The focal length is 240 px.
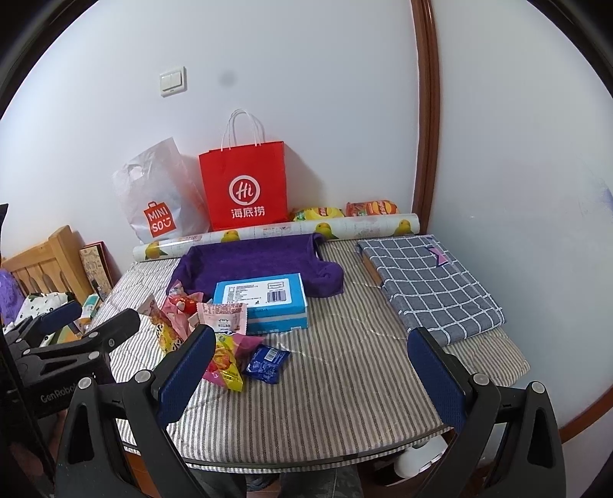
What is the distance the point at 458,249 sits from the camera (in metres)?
0.639

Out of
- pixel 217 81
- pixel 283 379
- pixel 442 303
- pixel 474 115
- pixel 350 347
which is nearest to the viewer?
pixel 283 379

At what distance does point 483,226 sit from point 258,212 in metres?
0.629

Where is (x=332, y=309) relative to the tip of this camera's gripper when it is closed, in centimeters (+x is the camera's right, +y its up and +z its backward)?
(3.8, -5.5, -30.3)

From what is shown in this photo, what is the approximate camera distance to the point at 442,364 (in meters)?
0.077

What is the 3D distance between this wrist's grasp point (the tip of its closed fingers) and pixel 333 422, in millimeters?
210

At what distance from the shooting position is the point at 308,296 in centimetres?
46.3

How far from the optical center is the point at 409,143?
0.682 m

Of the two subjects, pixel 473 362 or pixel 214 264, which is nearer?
pixel 473 362

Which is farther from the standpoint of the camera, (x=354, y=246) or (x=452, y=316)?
(x=354, y=246)

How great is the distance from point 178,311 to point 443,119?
2.827 ft

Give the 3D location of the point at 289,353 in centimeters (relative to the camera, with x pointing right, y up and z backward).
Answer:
(-3.4, -14.4, -34.4)

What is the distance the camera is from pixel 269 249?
607mm

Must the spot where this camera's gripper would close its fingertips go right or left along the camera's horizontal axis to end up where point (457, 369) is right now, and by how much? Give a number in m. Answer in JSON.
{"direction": "right", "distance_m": 0.055}

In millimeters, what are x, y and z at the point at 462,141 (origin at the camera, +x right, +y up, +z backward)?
(437, 346, -514)

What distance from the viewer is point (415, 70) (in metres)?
0.531

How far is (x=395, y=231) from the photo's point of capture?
658 mm

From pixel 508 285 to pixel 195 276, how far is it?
778 mm

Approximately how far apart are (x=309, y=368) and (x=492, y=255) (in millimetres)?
538

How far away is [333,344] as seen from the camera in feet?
1.173

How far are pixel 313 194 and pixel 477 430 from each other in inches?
29.68

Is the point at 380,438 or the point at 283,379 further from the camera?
the point at 283,379

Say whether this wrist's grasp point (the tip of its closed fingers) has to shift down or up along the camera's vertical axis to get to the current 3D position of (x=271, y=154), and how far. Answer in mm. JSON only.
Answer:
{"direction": "up", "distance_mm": 310}

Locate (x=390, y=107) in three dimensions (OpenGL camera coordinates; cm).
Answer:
(25.4, 49.2, -60.7)

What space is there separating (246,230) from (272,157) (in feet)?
0.675

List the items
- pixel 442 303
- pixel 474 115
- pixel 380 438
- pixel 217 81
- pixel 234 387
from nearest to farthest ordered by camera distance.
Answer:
pixel 380 438 → pixel 234 387 → pixel 442 303 → pixel 474 115 → pixel 217 81

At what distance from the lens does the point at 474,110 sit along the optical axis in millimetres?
422
